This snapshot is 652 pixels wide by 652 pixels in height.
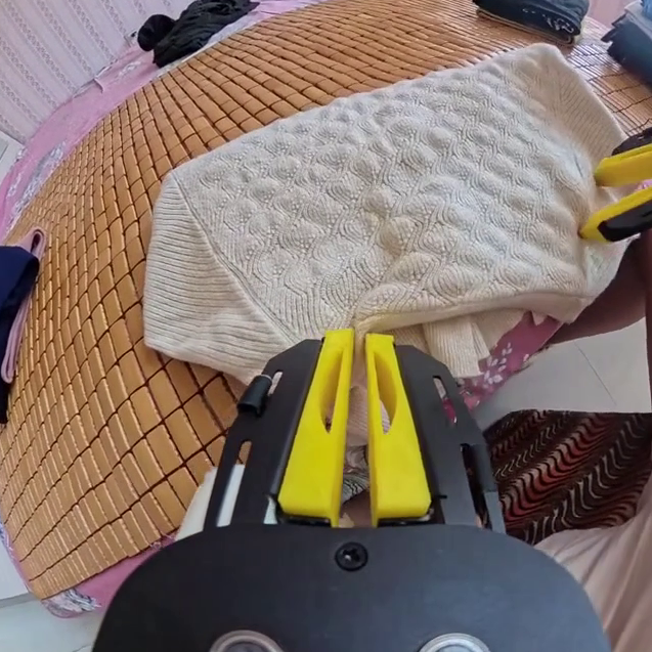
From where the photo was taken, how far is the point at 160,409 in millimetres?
222

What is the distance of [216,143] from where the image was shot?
0.307 metres

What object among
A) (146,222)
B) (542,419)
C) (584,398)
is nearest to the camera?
(146,222)

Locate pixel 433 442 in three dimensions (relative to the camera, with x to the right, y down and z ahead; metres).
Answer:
(0.029, 0.032, 0.071)

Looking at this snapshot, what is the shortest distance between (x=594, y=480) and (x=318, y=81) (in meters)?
0.599

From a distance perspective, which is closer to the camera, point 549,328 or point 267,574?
point 267,574

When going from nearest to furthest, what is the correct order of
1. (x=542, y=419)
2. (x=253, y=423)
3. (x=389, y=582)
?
(x=389, y=582), (x=253, y=423), (x=542, y=419)

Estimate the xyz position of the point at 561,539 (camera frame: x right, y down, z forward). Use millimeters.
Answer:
(187, 179, 142)

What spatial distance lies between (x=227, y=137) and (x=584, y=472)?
0.583 meters

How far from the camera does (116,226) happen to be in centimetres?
30.6

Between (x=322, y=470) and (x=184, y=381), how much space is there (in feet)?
0.644

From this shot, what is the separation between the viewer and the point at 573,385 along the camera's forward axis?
0.587 metres

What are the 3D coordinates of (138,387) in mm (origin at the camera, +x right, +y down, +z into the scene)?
(-172, 54, 231)

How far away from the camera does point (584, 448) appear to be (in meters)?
0.243

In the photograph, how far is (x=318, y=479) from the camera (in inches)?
2.58

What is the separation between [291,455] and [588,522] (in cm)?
29.9

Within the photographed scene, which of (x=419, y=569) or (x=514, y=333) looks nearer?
(x=419, y=569)

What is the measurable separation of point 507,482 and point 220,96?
28.34 inches

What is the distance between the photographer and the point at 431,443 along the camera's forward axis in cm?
7.1

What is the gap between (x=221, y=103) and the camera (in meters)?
0.342

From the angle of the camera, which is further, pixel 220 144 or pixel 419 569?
pixel 220 144

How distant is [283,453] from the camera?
71 millimetres

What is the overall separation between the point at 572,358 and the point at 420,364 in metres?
0.827
